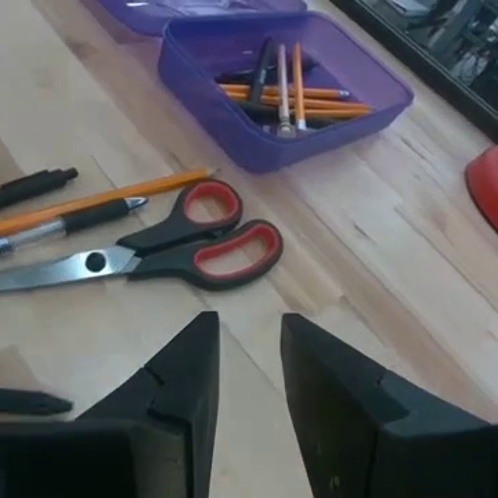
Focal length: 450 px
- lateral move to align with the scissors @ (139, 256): 5.1 cm left
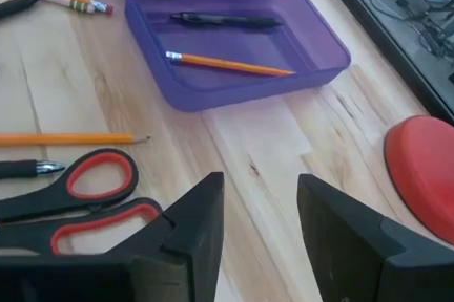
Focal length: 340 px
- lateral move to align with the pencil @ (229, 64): 1.3 cm left
